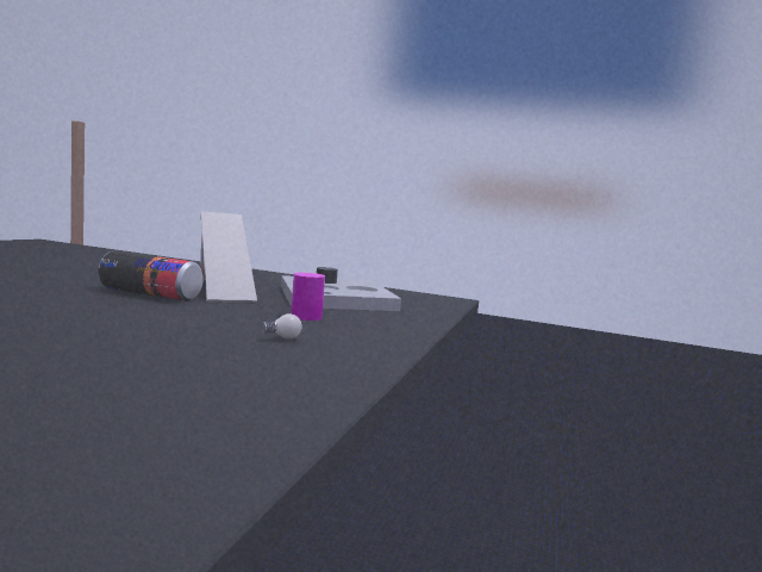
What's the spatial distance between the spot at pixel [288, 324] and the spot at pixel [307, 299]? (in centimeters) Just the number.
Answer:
11.0
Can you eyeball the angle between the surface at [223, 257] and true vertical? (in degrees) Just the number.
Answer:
62
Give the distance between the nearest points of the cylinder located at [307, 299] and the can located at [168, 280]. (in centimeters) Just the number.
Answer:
13.9
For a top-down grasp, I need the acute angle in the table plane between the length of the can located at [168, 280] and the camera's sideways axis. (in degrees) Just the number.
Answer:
18
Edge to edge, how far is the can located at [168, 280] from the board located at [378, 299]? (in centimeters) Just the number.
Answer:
11.8
